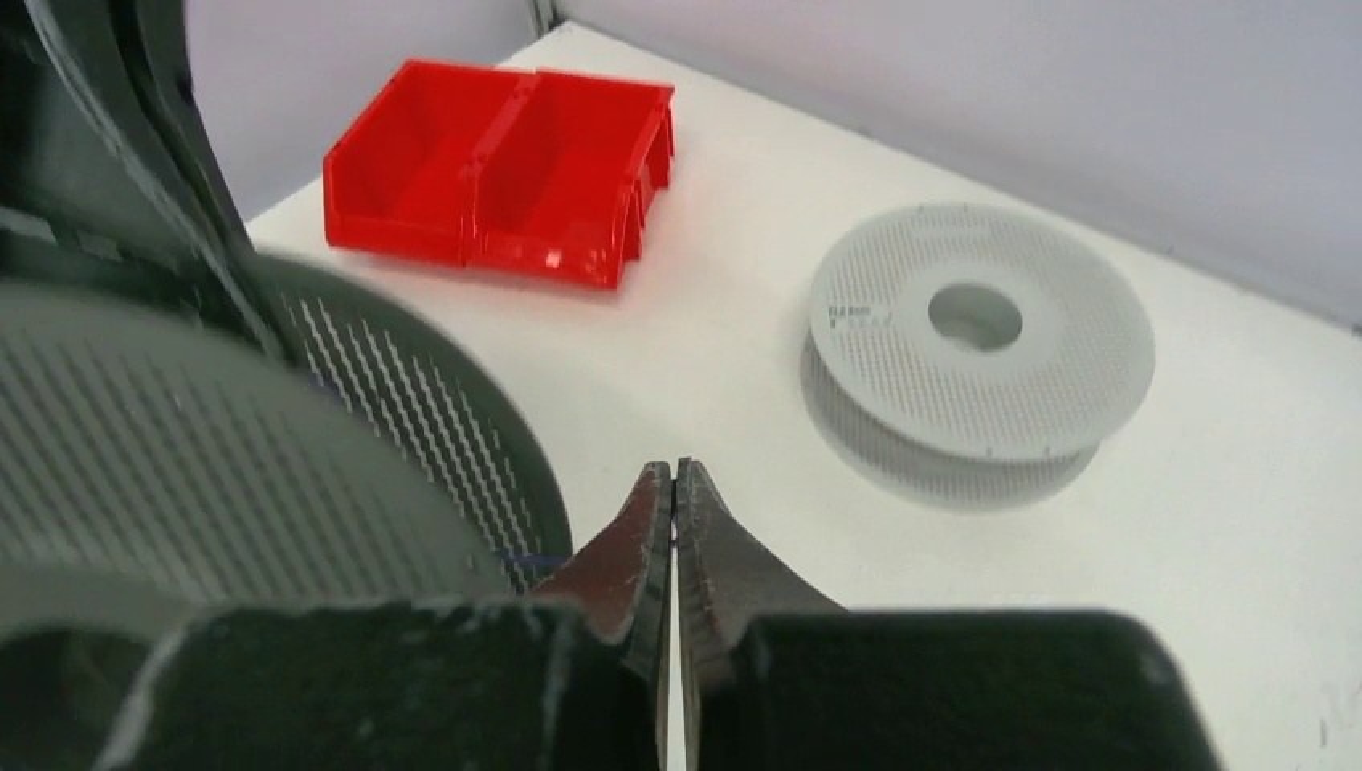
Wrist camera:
* **lens-to-red plastic bin at [498, 167] distance:** 524 mm
* **width (the light grey plastic spool at [977, 370]):** 185 mm
* **point-to-point distance the red plastic bin at [498, 167]–the light grey plastic spool at [977, 370]:** 369 mm
* **the light grey plastic spool at [977, 370] observed depth:** 391 mm
